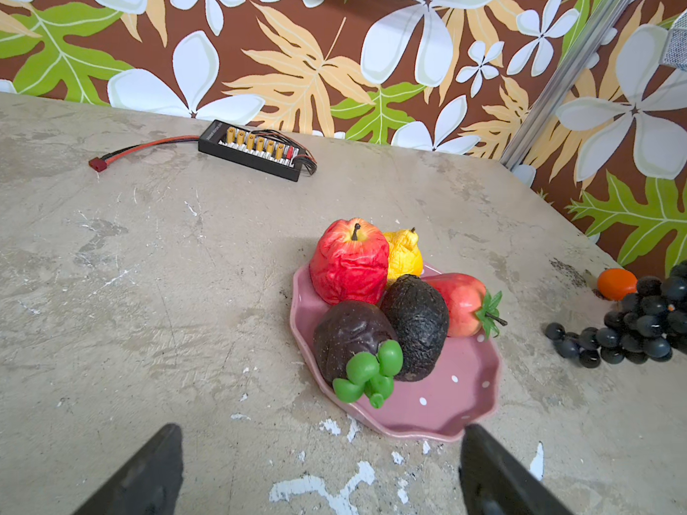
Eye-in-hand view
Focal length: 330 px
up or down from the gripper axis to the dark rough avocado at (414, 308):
Down
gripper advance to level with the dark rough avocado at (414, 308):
0.150 m
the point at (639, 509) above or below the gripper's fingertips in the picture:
Below
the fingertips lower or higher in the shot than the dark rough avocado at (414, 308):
Lower
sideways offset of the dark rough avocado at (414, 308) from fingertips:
Right by 0.072 m
